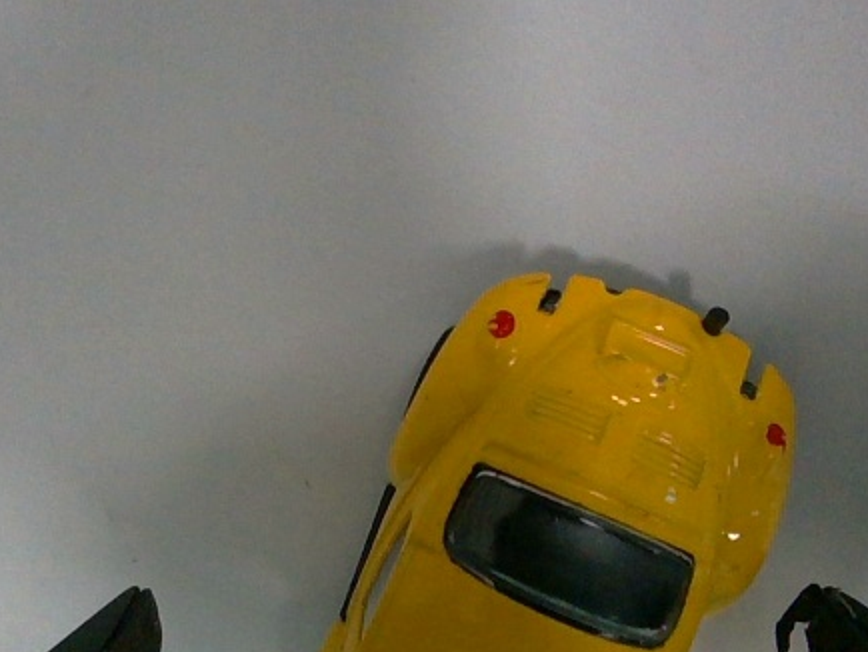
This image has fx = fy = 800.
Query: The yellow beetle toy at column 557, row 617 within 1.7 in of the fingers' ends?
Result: yes
